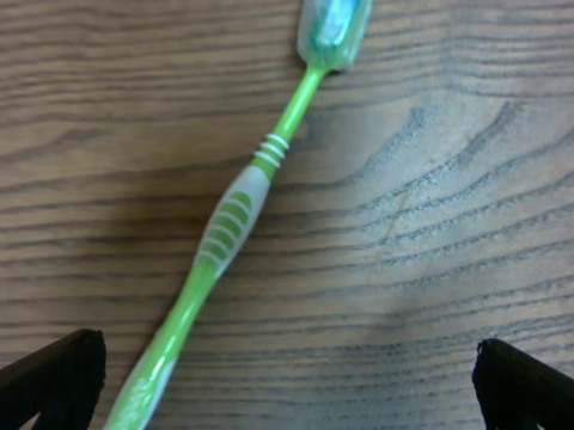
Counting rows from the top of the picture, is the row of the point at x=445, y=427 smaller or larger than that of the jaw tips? larger
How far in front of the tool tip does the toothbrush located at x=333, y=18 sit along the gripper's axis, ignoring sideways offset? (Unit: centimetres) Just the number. 6
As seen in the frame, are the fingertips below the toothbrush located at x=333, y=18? yes
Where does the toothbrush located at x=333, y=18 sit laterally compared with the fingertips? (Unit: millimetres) right by 14
